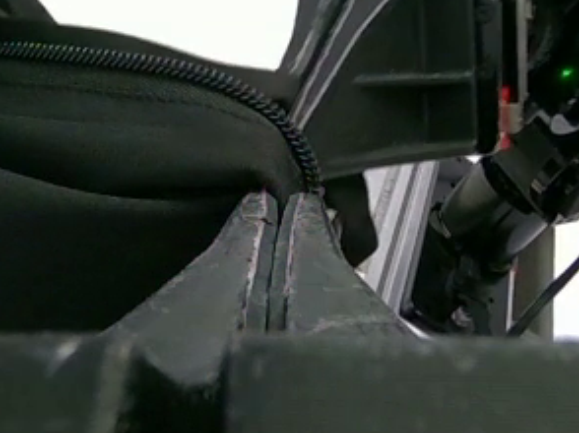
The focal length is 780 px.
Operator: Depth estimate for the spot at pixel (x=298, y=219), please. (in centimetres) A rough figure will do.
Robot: 13 centimetres
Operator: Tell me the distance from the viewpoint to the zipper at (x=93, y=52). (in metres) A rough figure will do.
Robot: 0.16 metres
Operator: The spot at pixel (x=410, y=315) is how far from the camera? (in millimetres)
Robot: 473 millimetres
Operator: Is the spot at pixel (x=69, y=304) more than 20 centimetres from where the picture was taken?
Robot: No
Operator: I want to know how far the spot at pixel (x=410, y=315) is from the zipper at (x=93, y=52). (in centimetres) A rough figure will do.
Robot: 35 centimetres
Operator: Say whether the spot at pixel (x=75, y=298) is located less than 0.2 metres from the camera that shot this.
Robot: Yes
